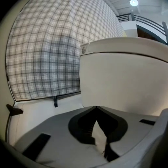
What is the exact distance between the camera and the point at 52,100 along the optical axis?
0.440m

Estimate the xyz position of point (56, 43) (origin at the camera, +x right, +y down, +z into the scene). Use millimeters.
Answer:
(-241, -328, 328)

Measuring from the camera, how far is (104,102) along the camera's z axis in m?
0.235

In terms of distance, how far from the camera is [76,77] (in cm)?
50.9

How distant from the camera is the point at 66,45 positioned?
36.4 centimetres

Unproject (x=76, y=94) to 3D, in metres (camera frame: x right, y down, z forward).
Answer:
(-0.085, 0.127, 0.590)

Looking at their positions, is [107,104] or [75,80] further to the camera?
[75,80]

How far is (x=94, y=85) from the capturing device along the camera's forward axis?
0.889ft

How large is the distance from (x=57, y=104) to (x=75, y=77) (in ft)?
0.999

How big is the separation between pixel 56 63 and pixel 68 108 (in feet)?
1.299

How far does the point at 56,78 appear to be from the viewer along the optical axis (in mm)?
425

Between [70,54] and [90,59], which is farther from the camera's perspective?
[70,54]

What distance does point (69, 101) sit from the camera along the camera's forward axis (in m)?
0.476

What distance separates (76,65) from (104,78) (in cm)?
34.5

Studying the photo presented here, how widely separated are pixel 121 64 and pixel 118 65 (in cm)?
1.2

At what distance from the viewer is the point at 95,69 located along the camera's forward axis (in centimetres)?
24.2

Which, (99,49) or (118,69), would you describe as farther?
(99,49)
